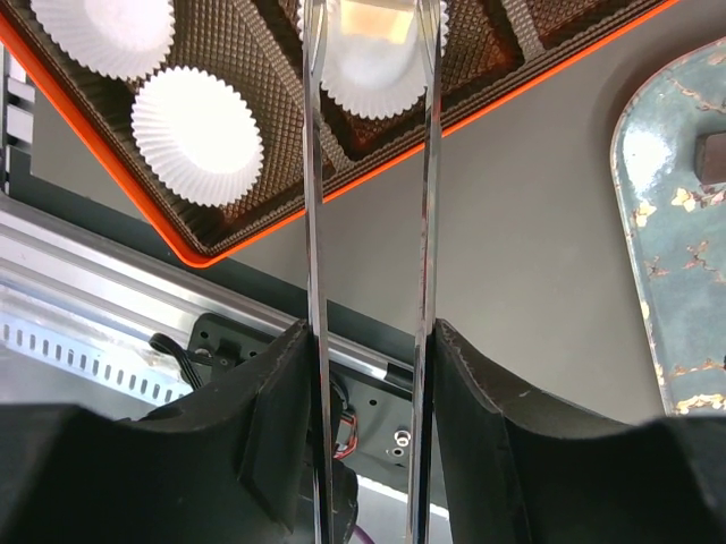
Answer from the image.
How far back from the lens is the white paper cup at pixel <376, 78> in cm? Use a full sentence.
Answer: Seen from the camera, the white paper cup at pixel <376, 78> lies at a depth of 23.5 centimetres.
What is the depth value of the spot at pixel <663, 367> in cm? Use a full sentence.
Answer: Measured from the camera, the spot at pixel <663, 367> is 31.2 centimetres away.
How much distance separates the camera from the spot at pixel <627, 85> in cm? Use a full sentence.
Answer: The spot at pixel <627, 85> is at a depth of 23.9 centimetres.
